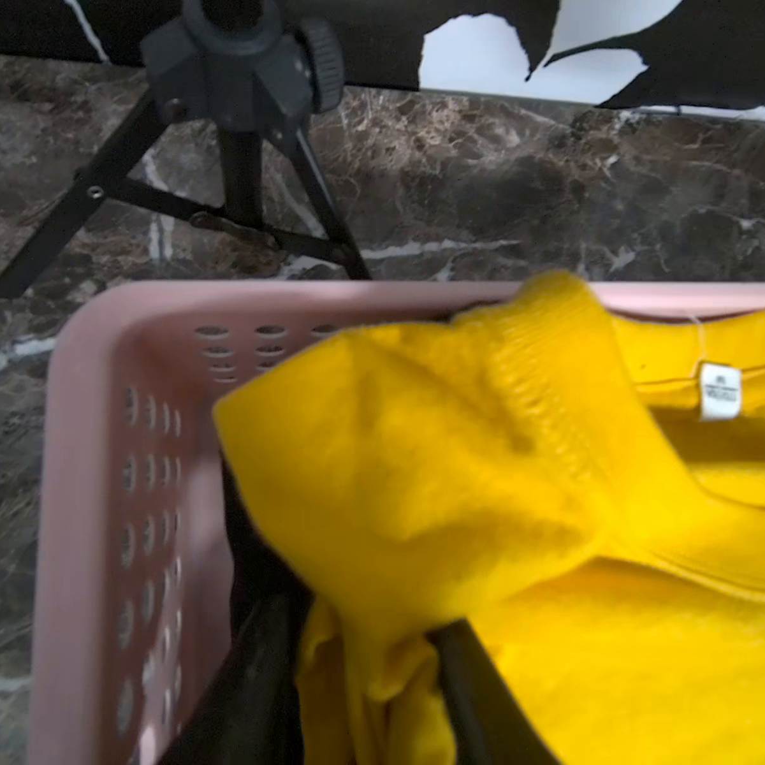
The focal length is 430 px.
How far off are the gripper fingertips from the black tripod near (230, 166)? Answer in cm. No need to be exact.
13 centimeters
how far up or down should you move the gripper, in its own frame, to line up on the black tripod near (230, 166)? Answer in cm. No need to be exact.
8 centimeters up
